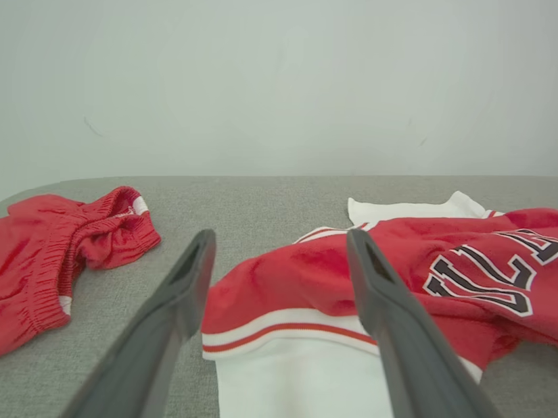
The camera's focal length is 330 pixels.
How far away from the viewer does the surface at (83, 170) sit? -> 0.570 m.
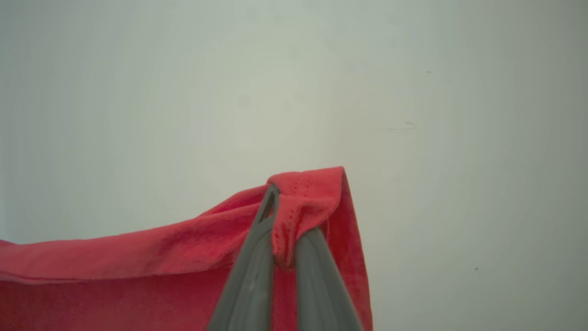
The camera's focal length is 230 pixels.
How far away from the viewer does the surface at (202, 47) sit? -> 0.496 m.
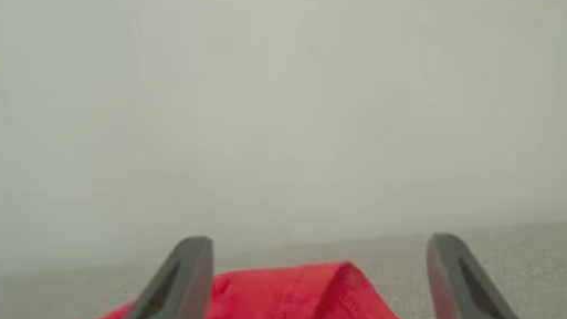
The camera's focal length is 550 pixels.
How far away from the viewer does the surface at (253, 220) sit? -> 0.543 m.
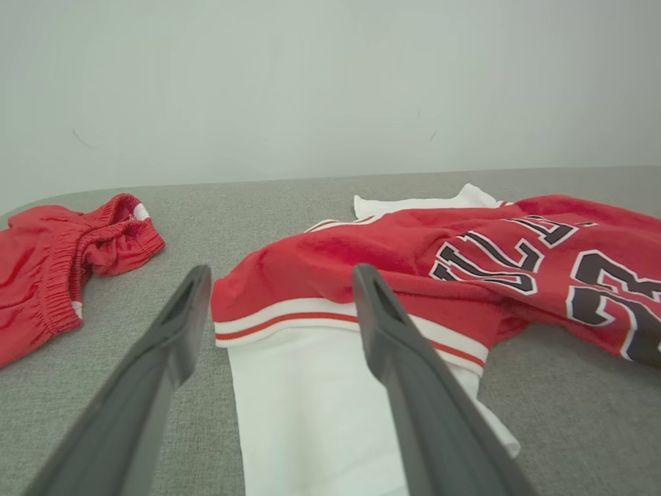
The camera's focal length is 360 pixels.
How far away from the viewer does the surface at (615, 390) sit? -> 0.217 m.
